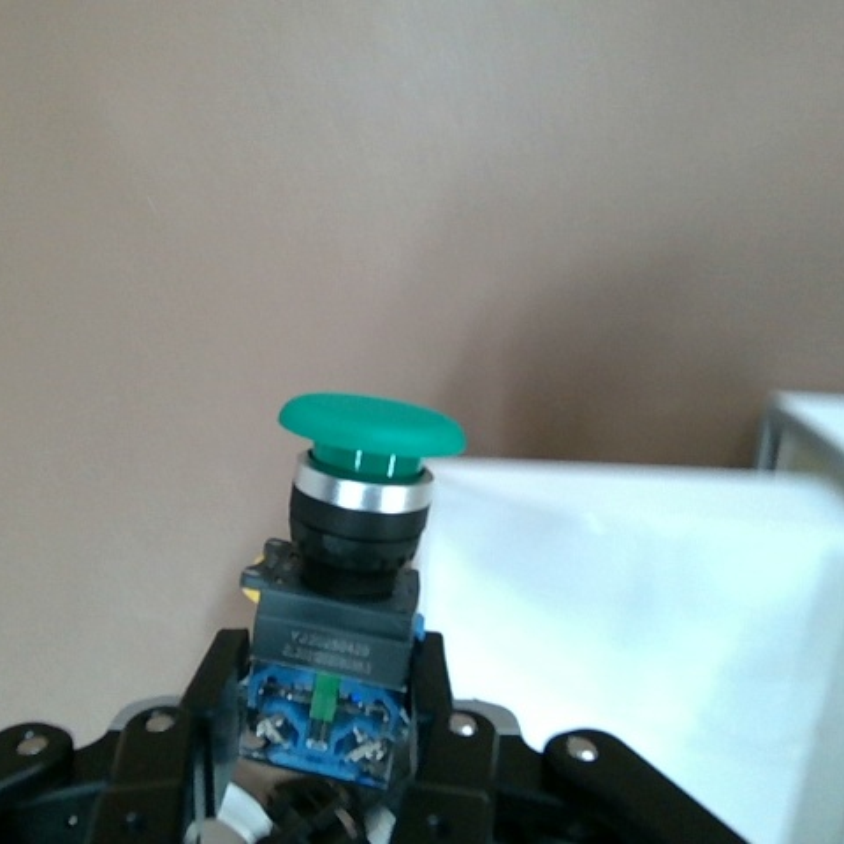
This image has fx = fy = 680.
<question>Looking at this photo, what's the depth of the green-capped button at (370,438)?</question>
<answer>~13.6 centimeters</answer>
<question>what length is the green-capped button at (370,438)</question>
<answer>~3.8 centimeters</answer>
